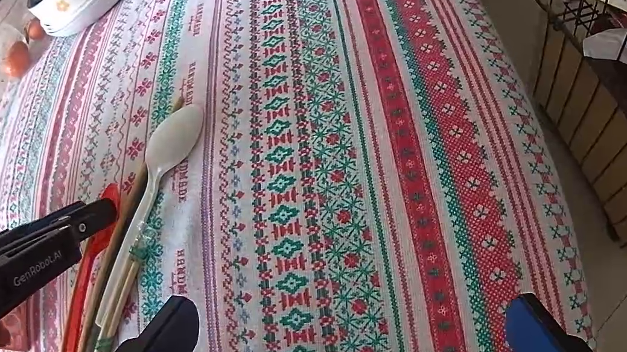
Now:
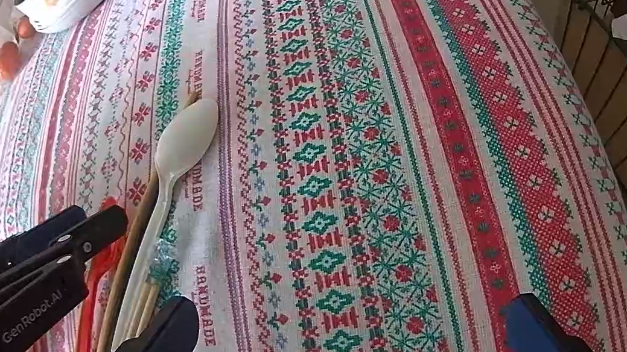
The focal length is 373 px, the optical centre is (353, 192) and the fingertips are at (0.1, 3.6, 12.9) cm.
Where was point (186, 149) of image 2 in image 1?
[173, 148]
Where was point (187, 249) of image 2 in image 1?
[171, 236]
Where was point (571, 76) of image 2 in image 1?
[524, 91]
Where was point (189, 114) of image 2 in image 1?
[178, 116]
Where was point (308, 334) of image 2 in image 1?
[267, 311]
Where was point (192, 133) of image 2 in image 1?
[180, 134]
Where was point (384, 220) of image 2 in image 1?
[337, 214]
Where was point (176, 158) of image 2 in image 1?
[164, 155]
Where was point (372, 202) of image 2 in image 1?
[328, 198]
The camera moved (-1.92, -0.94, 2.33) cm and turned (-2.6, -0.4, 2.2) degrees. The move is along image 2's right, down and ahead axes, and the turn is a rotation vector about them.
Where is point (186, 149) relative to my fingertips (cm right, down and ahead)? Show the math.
In image 1: (173, 148)
Lens distortion: too large to triangulate
Depth ≈ 18.8 cm
Right of the camera ≈ -9.2 cm
Down from the camera ≈ -2.3 cm
Offset = (right, down, depth) - fingertips = (-9.2, -2.3, 18.8) - (0.1, 3.6, 12.9) = (-9.3, -5.9, 5.9) cm
Is that point where the fingertips would close? no
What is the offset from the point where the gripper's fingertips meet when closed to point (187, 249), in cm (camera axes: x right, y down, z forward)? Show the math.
In image 1: (171, 236)
Lens distortion: noticeable, but triangulation still works here
Without the rotation = (171, 236) rotated by (2.6, 0.4, -2.2) degrees = (177, 226)
Parallax in y = 226 - 249 = -23 px
Pixels from centre = 226 - 192 = 34 px
Depth = (focal length · move down - pixels from centre · move ahead) / parallax = (373 · (-0.94) - 34 · 2.33) / (-23) = (-350.62 - 79.22) / (-23) = -429.84 / (-23) = 18.7 cm
Right of the camera ≈ -9.0 cm
Down from the camera ≈ 3.1 cm
Offset = (right, down, depth) - fingertips = (-9.0, 3.1, 18.7) - (0.1, 3.6, 12.9) = (-9.1, -0.5, 5.8) cm
Is that point where the fingertips would close? no
